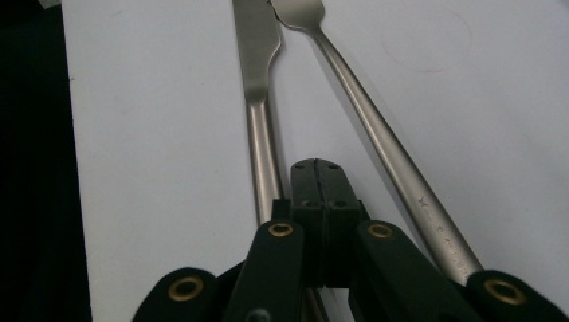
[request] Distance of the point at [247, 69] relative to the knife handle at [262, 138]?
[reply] Approx. 0.035 m
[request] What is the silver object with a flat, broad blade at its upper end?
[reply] A metal table knife
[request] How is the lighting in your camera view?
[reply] Rather dim, with soft shadows
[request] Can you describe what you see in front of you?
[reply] Two silver metal utensils lie on a plain white surface: a table knife on the left and another on the right whose head is cut off by the top of the picture. My black gripper fingers reach in from the bottom, partly covering the knife's handle. A dark area runs along the left side, beyond the edge of the white surface.
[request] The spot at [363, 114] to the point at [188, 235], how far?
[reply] Approx. 0.086 m
